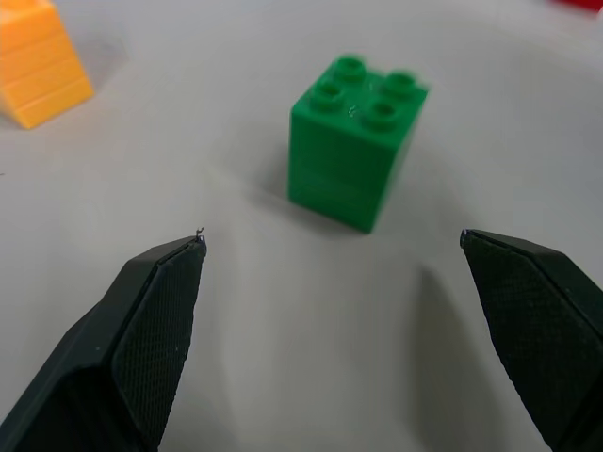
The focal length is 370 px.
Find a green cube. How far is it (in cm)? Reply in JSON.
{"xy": [352, 121], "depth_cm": 9.8}
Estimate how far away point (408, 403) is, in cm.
9.0
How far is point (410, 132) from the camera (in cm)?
10.2
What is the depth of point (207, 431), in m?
0.084
